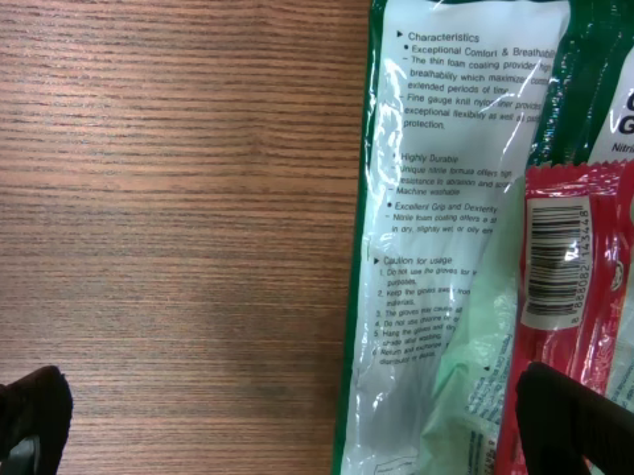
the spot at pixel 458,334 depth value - 0.139 m
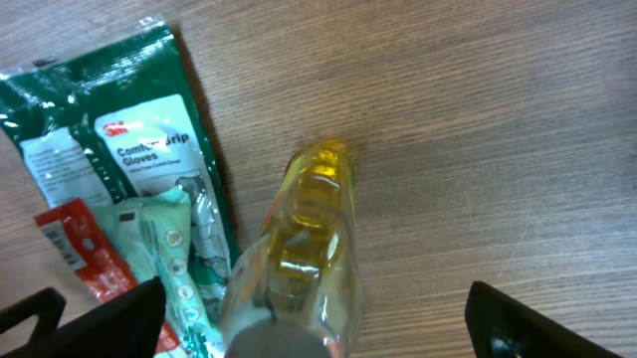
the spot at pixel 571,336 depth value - 0.063 m
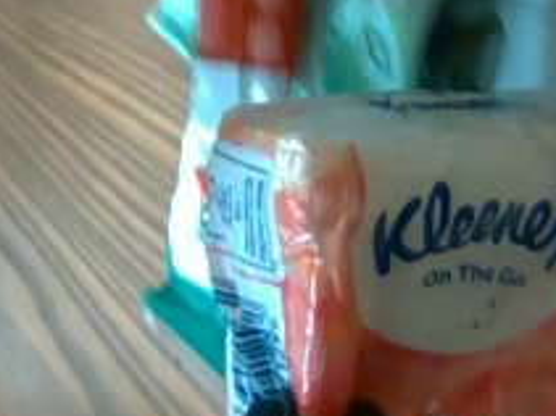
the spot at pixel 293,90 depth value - 0.164 m
